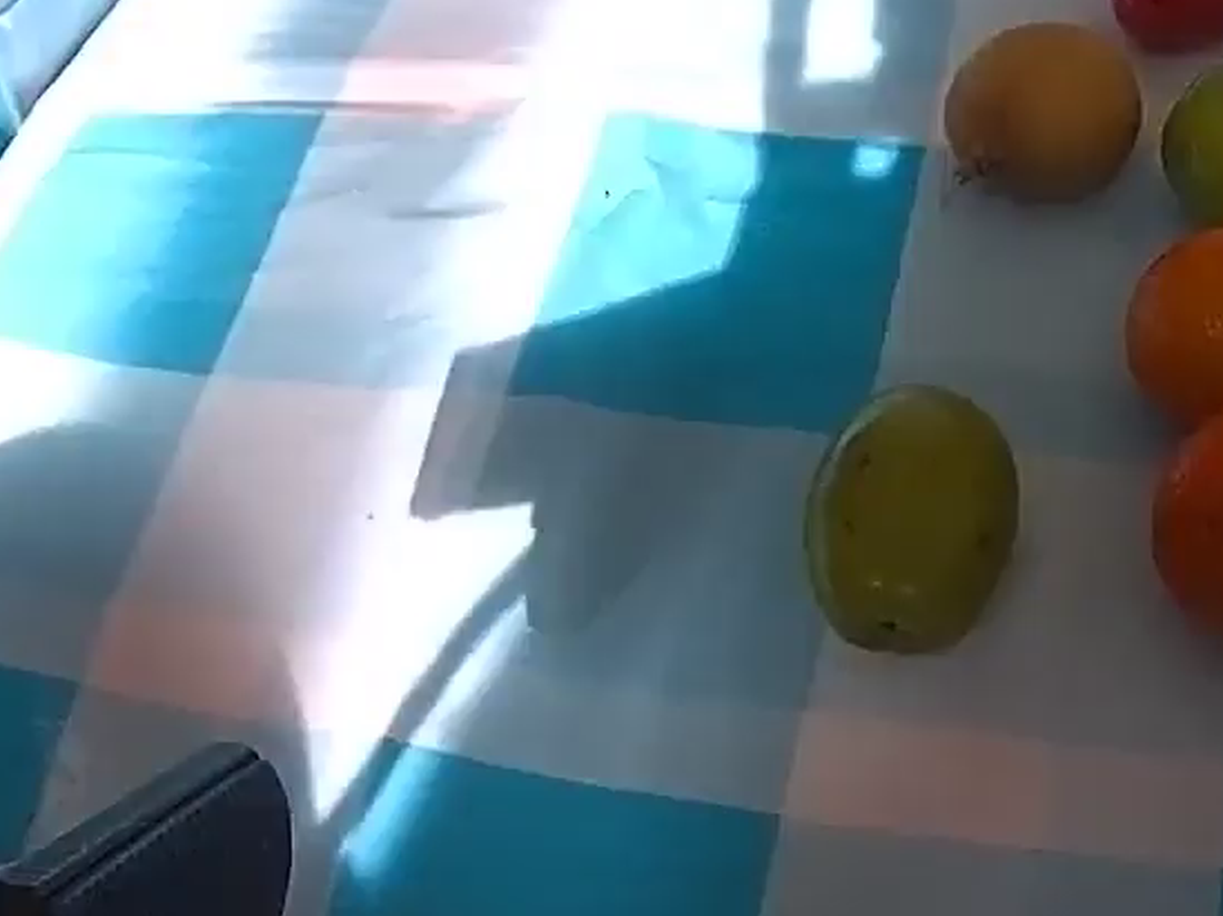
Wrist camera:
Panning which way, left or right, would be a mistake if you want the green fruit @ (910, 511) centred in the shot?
left
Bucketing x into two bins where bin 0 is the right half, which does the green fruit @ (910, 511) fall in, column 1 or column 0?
column 0
